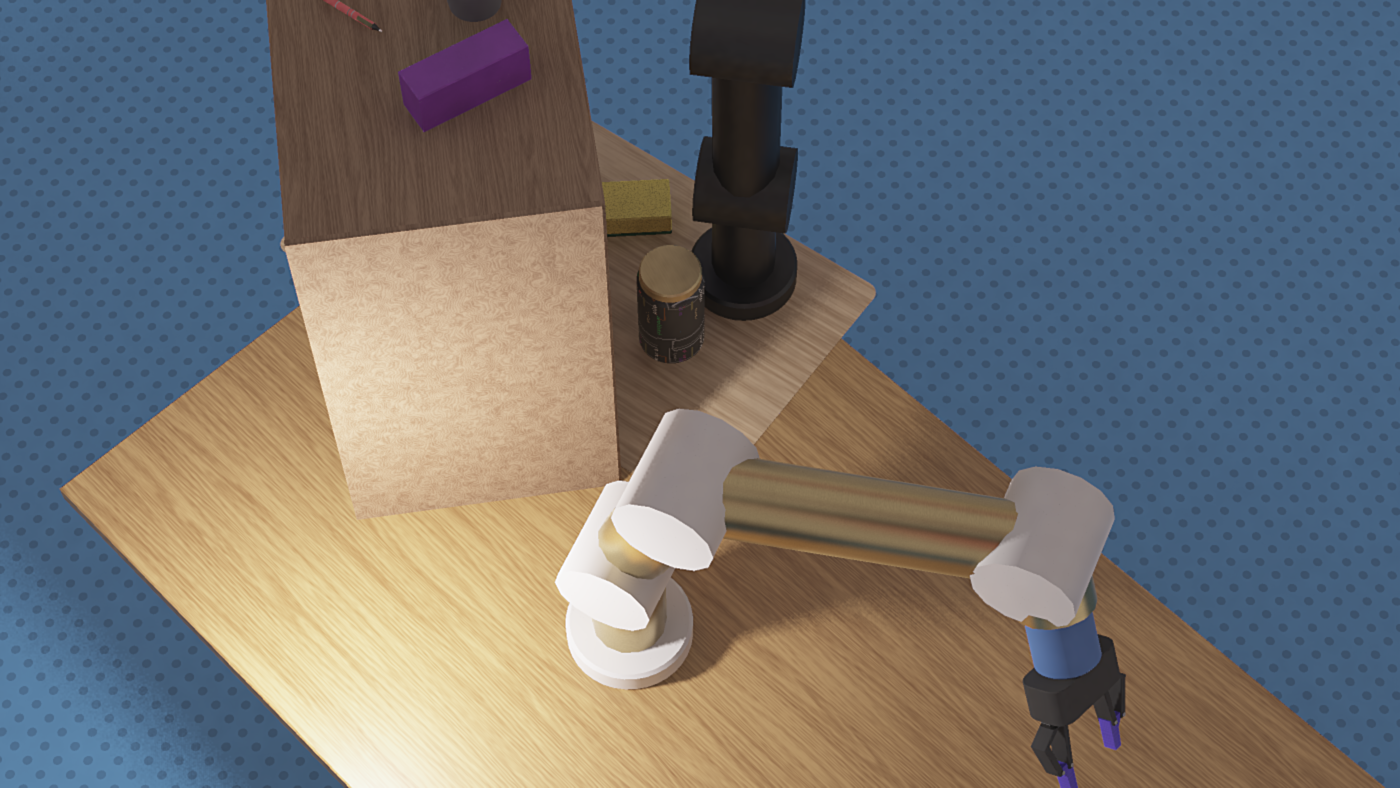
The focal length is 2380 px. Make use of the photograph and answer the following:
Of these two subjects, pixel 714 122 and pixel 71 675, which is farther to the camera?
pixel 71 675

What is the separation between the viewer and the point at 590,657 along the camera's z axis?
2628 mm

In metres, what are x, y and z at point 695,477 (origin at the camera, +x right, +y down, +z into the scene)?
(-0.004, 0.080, 2.280)

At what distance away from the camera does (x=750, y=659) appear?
2665 mm

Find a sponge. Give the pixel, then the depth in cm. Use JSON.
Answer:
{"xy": [638, 207], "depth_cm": 293.9}

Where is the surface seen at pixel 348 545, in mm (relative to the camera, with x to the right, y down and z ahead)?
(-405, 175, 2739)

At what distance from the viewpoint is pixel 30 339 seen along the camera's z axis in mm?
3673

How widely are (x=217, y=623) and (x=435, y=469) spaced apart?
302 millimetres

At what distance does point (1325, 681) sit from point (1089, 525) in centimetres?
121.8

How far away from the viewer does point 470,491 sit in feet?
8.989

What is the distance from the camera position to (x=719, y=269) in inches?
113.07

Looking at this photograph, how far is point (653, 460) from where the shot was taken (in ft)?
7.546

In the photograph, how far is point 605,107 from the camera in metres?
3.905

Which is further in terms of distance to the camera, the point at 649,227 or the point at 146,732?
the point at 146,732

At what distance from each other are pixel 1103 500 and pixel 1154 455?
1.274m

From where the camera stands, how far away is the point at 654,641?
2630mm

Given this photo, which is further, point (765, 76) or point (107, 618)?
point (107, 618)

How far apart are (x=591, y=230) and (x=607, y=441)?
416mm

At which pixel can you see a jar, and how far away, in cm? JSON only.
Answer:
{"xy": [670, 304], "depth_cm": 275.3}
